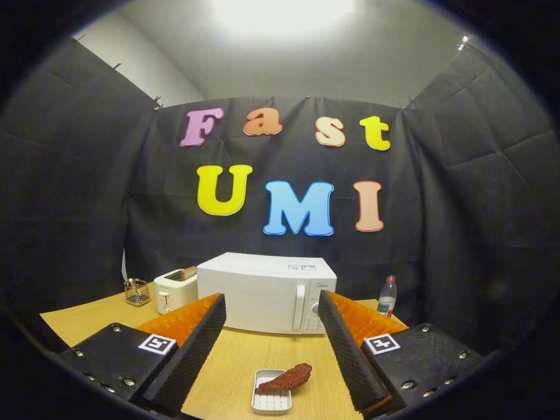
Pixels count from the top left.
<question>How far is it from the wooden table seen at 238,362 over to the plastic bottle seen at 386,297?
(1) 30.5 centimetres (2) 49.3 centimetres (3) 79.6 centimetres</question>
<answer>2</answer>
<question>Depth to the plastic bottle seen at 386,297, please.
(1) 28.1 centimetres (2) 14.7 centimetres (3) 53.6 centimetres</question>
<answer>3</answer>
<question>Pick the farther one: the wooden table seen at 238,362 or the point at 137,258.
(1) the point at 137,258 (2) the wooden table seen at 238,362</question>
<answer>1</answer>
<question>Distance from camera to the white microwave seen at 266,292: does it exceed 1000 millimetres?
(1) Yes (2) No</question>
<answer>2</answer>
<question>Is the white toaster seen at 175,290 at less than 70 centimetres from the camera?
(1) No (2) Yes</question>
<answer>2</answer>
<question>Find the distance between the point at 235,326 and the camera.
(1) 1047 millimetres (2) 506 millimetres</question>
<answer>2</answer>
